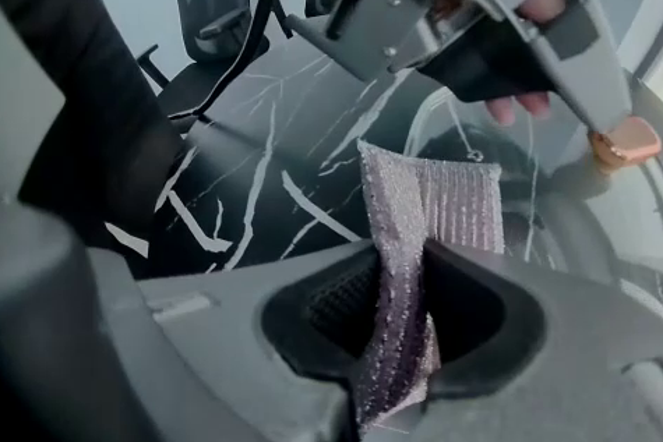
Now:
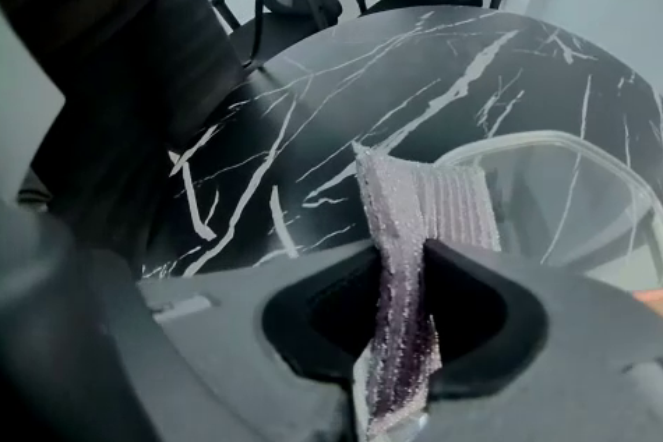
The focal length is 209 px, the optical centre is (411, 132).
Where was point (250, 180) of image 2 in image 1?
[254, 176]
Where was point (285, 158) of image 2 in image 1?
[283, 148]
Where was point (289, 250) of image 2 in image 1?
[320, 217]
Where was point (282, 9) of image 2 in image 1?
[207, 57]
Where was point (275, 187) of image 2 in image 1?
[284, 172]
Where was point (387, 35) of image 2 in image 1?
hidden
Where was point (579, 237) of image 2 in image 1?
[546, 131]
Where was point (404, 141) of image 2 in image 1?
[386, 103]
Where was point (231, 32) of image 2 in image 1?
[160, 91]
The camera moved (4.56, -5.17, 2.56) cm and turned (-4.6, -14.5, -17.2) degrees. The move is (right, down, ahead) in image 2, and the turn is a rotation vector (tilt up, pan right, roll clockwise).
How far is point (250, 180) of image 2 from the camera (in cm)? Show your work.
Same point in image 1: (254, 176)
Lens distortion: too large to triangulate
Depth ≈ 15.2 cm
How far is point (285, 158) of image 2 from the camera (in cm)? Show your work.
Same point in image 1: (283, 148)
Lens distortion: too large to triangulate
Depth ≈ 16.6 cm
